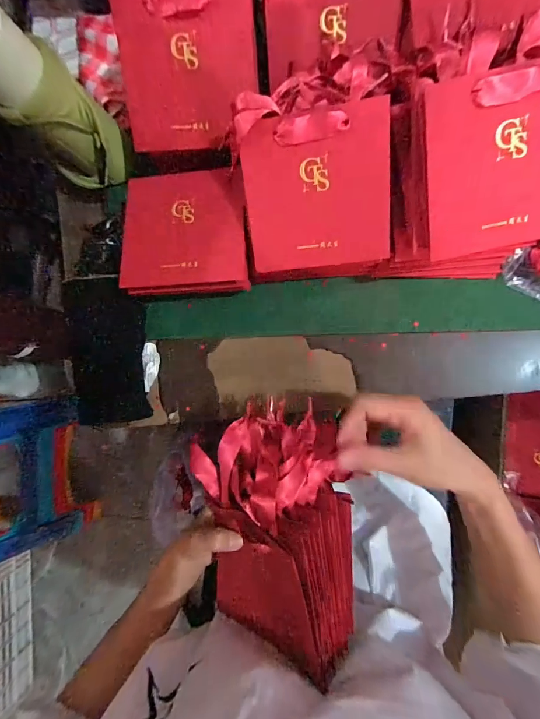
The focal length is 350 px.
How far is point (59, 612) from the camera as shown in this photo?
3.295 feet

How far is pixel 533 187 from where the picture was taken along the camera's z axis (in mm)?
305

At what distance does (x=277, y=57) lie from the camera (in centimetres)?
37.8

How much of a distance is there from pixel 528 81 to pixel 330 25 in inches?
8.27

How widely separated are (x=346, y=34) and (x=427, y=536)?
0.609 meters

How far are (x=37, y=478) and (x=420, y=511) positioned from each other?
84.4cm

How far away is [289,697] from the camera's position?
0.870 feet

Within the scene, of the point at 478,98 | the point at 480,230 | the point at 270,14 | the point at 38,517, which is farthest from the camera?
the point at 38,517

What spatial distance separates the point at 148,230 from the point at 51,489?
2.553 feet

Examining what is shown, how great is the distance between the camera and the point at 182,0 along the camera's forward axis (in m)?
0.337

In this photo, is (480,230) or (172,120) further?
(172,120)

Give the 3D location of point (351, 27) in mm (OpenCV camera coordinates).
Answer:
(85, -346, 363)

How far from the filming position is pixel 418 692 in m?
0.278

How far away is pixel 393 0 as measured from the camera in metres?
0.351

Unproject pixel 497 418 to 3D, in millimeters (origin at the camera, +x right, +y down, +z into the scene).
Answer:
(311, 80, 475)

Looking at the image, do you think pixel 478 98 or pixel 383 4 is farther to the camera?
pixel 383 4

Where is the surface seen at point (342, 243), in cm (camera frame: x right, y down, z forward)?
(7.4, -12.0, 36.0)

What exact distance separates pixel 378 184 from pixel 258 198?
0.385ft

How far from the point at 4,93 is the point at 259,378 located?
382 mm

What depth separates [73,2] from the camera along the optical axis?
1.576 ft

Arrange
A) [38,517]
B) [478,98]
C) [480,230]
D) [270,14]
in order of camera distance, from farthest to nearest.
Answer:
1. [38,517]
2. [270,14]
3. [480,230]
4. [478,98]

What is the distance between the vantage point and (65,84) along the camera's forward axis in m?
0.349

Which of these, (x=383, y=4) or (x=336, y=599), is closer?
(x=336, y=599)
